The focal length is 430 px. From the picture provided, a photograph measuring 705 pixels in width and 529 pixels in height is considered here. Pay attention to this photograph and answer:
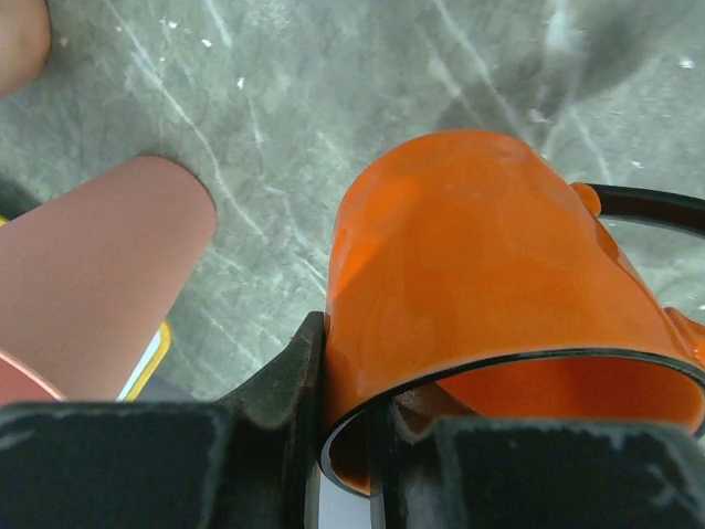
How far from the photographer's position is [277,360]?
100mm

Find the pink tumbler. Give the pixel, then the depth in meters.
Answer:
(100, 275), 0.166 meters

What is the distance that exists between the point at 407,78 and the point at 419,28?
1.9cm

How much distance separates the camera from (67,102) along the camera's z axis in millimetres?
221

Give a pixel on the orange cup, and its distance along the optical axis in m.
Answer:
[485,297], 0.078 m

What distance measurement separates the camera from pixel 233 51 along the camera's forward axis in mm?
183

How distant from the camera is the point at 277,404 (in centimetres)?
7.7

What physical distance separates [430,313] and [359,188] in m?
0.057

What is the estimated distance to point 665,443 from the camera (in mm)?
35

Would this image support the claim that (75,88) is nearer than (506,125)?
No

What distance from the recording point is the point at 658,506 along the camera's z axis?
1.27 inches

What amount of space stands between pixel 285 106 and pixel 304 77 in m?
0.017

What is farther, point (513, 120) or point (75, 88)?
point (75, 88)

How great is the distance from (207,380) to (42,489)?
0.372 m

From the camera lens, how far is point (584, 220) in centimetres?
9.7

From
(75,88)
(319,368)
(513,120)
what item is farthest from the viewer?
(75,88)

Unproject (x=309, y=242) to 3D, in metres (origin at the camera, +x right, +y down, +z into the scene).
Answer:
(-0.024, -0.012, 0.242)

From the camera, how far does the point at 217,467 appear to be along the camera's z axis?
0.031 metres

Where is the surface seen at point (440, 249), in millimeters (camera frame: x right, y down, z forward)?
(18, -3, 89)
